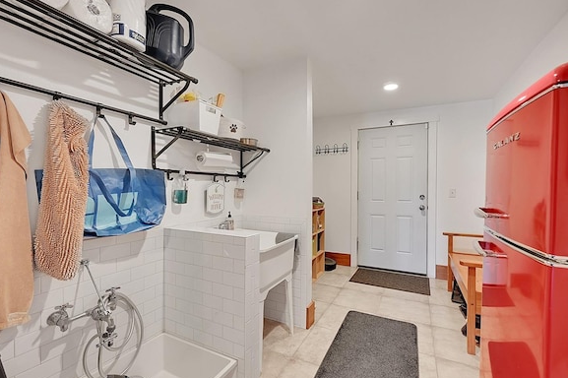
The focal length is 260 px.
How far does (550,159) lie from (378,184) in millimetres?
3054

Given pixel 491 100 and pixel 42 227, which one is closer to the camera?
pixel 42 227

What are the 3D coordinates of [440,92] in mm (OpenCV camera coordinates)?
(1732, -1068, 2827)

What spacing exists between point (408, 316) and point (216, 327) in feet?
5.77

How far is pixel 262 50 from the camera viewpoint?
2.04m

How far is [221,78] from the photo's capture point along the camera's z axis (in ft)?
7.11

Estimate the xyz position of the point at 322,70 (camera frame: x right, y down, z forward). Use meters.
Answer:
(0.35, -1.07, 2.36)

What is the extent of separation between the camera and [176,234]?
1.64 meters

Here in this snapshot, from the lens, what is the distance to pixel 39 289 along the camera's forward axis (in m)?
1.14

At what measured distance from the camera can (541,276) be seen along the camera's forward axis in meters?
0.68

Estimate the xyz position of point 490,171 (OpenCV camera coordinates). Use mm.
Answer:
(938, -78, 1146)

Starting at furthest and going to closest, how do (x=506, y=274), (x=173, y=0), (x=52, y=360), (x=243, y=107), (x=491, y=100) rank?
(x=491, y=100) > (x=243, y=107) > (x=173, y=0) > (x=52, y=360) > (x=506, y=274)

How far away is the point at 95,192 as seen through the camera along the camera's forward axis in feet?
3.99

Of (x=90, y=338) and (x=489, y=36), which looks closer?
(x=90, y=338)

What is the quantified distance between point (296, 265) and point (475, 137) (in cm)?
272

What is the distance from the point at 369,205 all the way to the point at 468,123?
157 cm

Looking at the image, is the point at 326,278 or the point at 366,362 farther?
the point at 326,278

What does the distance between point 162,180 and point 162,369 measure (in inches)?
44.5

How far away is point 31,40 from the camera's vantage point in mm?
1138

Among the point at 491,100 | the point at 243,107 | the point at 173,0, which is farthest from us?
the point at 491,100

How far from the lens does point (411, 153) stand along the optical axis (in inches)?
135

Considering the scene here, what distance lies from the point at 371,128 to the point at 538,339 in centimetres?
325

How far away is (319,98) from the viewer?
3.15 meters
